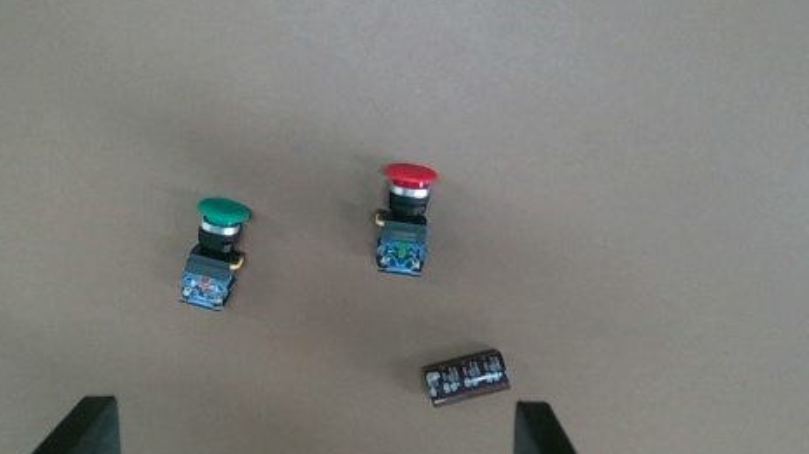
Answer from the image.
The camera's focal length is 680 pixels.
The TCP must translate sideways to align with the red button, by 40 mm to the right.
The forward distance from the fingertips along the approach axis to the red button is 326 mm.
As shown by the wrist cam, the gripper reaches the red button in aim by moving up.
